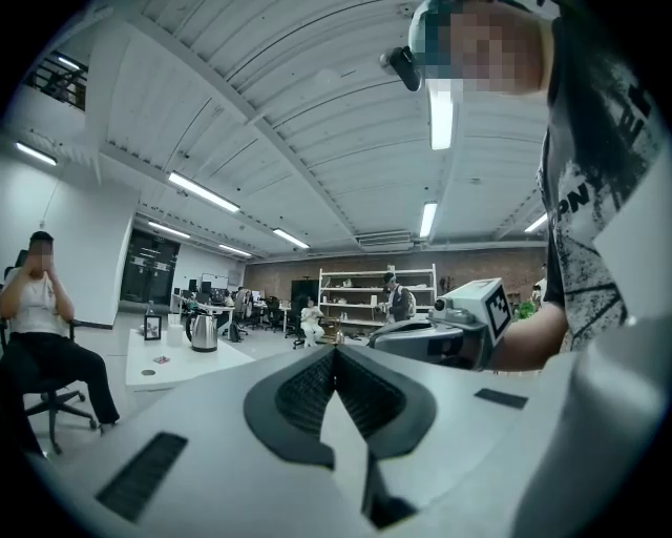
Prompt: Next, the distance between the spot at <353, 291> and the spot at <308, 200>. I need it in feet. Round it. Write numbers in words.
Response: Nine feet.

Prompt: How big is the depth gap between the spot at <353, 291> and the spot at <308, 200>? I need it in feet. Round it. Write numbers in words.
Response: Six feet.

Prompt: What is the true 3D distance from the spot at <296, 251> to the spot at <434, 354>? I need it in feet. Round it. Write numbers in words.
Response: Seventeen feet.

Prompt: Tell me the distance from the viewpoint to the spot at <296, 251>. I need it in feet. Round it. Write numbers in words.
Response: Seventeen feet.

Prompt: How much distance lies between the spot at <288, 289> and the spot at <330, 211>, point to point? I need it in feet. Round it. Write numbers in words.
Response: Eleven feet.

